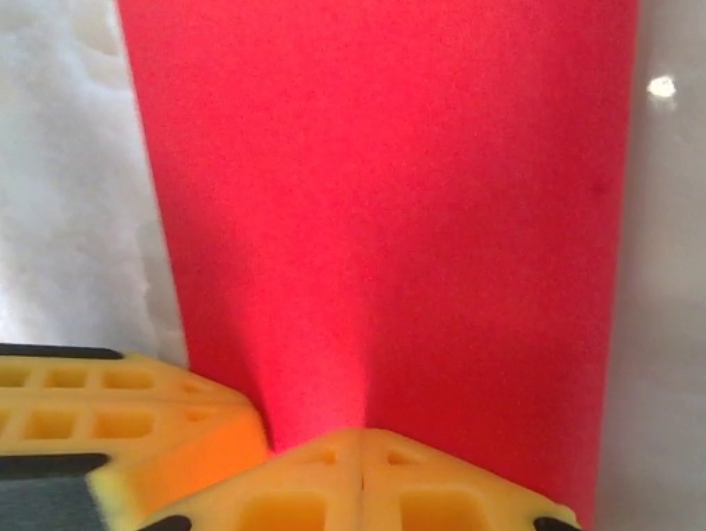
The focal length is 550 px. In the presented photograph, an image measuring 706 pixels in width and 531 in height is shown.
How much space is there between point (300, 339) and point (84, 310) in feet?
0.250

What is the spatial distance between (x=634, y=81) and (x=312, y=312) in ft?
0.205

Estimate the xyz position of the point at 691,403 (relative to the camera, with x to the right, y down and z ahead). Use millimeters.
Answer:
(43, 17, 68)

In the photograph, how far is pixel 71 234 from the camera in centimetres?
13.8

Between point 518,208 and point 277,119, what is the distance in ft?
0.136

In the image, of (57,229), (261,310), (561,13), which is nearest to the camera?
(561,13)

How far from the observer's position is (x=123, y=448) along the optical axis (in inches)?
3.65

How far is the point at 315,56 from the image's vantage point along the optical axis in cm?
8.0

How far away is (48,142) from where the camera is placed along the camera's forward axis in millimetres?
129

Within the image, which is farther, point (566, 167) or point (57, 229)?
point (57, 229)

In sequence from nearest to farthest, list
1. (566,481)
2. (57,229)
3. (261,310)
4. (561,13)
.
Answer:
(561,13) → (566,481) → (261,310) → (57,229)

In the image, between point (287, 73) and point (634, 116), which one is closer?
point (634, 116)

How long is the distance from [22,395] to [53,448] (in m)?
0.020

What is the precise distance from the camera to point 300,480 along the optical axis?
7.3 cm

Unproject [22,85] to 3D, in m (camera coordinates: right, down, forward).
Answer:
(-0.077, -0.042, 0.127)

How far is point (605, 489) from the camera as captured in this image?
7.9cm

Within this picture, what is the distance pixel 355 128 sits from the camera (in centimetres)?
8.1

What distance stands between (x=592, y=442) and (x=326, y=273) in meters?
0.048

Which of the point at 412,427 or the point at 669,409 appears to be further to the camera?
the point at 412,427

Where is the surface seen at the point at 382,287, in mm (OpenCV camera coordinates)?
(5, 4, 88)

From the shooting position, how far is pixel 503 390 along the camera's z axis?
8.2cm

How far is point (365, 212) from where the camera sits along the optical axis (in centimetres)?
8.5

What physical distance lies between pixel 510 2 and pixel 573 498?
7.0 cm
